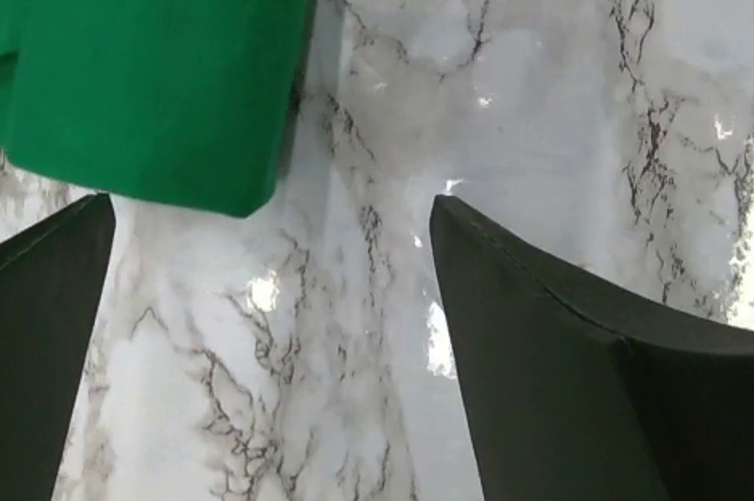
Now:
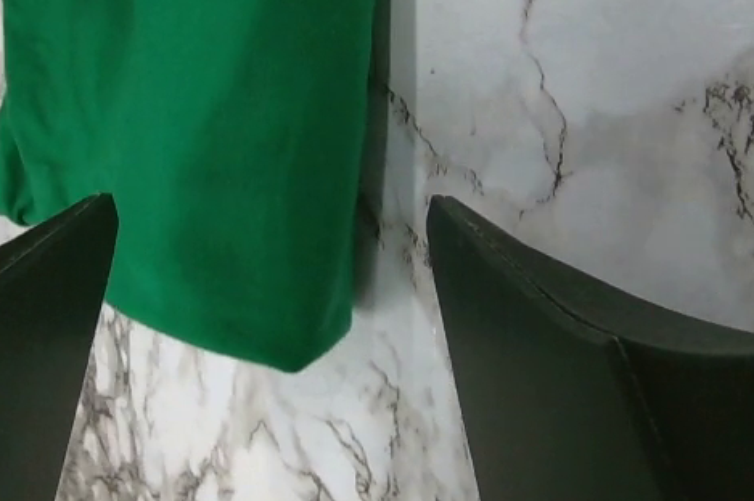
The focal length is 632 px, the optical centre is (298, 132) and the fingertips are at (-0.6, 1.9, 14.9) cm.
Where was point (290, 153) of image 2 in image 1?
[257, 2]
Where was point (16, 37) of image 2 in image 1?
out of view
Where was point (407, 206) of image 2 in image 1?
[331, 77]
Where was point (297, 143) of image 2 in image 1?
out of view
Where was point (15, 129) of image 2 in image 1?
out of view
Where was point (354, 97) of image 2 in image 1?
out of view
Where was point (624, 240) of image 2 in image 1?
[529, 93]
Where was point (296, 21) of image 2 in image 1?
out of view
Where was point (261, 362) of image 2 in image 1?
[204, 209]
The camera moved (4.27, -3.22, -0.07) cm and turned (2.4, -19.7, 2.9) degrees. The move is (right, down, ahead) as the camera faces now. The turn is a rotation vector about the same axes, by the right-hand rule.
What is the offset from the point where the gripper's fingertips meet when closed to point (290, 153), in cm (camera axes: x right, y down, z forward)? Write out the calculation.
In image 1: (257, 2)
Lens distortion: small
With the camera's turn undone = (257, 2) rotated by (-2.4, 19.7, -2.9) degrees = (472, 22)
Parallax in x = 472 - 290 = 182 px
Pixels from centre = 472 - 298 = 174 px
Depth = (focal length * move right - pixels from centre * move ahead) / parallax = (632 * 4.27 - 174 * (-0.07)) / 182 = (2698.64 - (-12.18)) / 182 = 2710.82 / 182 = 14.9 cm
Right of the camera = (x - centre x) * depth / focal length = (290 - 298) * 14.9 / 632 = -0.2 cm
Down from the camera = (y - centre y) * depth / focal length = (153 - 132) * 14.9 / 632 = 0.5 cm
Offset = (right, down, depth) - fingertips = (-0.2, 0.5, 14.9) - (-0.6, 1.9, 14.9) = (0.4, -1.4, 0.0) cm
Is that point where the fingertips would close? maybe
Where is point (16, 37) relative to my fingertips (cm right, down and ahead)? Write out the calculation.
In image 1: out of view, so can't triangulate
Estimated depth: about 31.2 cm
Right of the camera = (x - centre x) * depth / focal length = (16 - 298) * 31.2 / 632 = -13.9 cm
Down from the camera = (y - centre y) * depth / focal length = (37 - 132) * 31.2 / 632 = -4.7 cm
Offset = (right, down, depth) - fingertips = (-13.9, -4.7, 31.2) - (-0.6, 1.9, 14.9) = (-13.3, -6.6, 16.3) cm
Is that point where the fingertips would close? no
